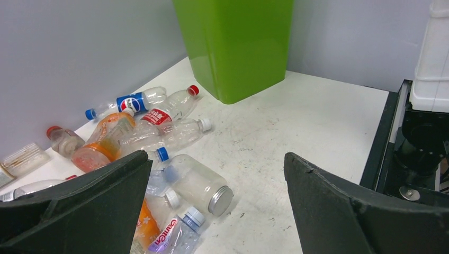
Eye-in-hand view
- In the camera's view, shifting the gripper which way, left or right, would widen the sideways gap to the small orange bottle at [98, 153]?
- right
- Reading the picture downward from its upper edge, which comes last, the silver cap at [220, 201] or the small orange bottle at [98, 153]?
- the silver cap
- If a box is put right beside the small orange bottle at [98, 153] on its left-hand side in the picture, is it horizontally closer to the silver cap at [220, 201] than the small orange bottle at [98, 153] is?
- no
